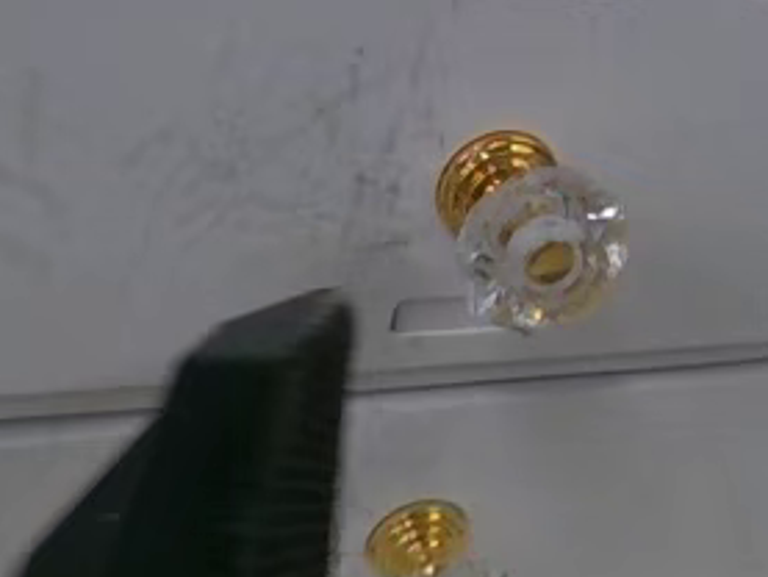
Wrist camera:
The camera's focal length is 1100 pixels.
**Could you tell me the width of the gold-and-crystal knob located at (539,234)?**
About 0.018m.

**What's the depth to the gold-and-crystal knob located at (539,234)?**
About 0.115m.

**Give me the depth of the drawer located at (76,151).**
About 0.107m.

